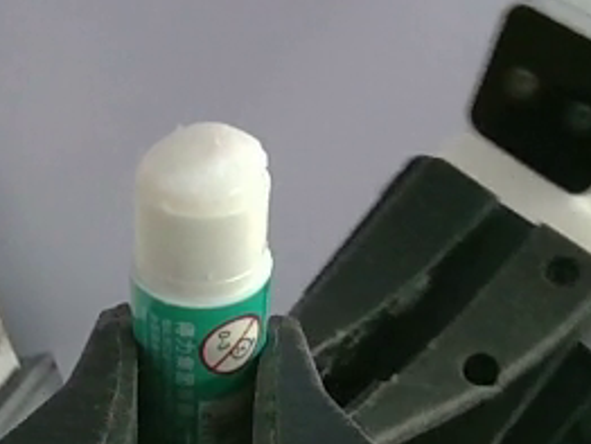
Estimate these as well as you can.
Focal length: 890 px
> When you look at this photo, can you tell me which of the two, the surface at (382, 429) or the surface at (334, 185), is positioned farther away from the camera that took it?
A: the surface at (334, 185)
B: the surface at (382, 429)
A
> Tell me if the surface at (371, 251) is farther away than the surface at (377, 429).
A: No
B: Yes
B
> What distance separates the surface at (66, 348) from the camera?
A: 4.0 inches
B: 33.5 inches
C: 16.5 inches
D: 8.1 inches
B
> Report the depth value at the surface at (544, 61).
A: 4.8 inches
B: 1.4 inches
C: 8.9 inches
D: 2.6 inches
C
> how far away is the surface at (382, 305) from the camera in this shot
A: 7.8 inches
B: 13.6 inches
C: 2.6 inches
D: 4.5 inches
A
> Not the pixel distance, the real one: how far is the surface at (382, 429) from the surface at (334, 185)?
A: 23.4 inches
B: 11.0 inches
A
